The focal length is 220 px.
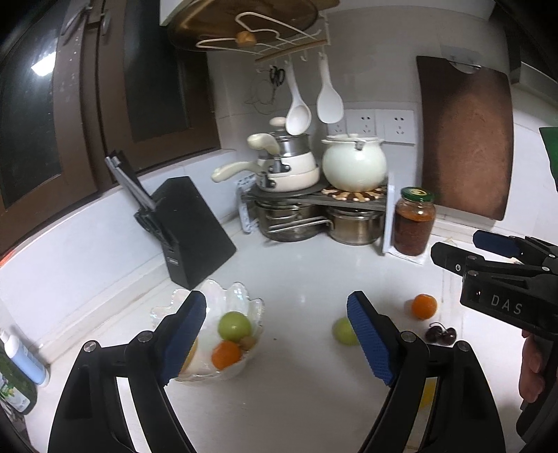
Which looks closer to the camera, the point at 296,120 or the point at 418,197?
the point at 418,197

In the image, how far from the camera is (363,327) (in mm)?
90

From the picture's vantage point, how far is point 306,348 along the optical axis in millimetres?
288

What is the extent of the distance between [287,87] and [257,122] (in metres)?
0.170

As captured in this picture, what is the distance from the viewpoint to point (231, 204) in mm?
637

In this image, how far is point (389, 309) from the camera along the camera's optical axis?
320mm

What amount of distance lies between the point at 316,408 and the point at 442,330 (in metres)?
0.217

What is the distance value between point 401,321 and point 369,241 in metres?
0.247

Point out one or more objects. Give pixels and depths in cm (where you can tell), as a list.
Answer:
- jar (414, 223): 38.7 cm
- bottle (24, 355)
- black knife block (195, 226): 42.2 cm
- shell-shaped glass bowl (244, 296)
- green apple (234, 326): 28.1 cm
- brown cutting board (466, 139)

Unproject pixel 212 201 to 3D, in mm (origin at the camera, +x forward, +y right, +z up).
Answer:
(579, -180, 98)

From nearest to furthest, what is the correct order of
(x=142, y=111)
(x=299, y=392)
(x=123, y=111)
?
(x=299, y=392) → (x=123, y=111) → (x=142, y=111)

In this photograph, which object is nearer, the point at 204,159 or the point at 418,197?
the point at 418,197

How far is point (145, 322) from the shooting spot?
14.07 inches

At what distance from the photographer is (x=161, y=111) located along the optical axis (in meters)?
0.446

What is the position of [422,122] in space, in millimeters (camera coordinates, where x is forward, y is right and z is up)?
(381, 359, 282)

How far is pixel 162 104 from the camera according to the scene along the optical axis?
44.1 cm

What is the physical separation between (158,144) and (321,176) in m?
0.451

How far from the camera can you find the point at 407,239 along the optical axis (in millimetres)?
417
